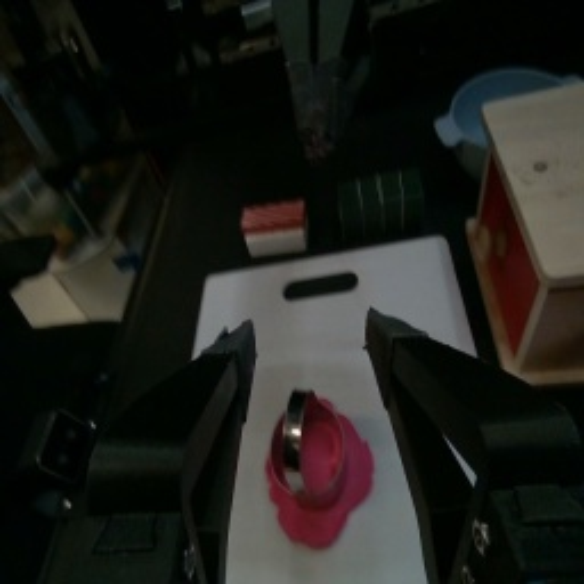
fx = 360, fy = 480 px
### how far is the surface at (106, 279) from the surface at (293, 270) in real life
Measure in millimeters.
About 1021mm, straight-line.

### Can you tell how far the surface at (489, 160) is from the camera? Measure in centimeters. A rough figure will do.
Looks like 30cm.

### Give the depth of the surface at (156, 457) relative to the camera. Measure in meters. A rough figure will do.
The camera is 0.07m from the surface at (156, 457).

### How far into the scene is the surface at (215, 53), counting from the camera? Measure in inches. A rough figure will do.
Roughly 26in from the viewpoint.

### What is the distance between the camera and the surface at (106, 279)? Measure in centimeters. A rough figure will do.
Maybe 120cm.

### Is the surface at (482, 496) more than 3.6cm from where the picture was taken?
Yes.

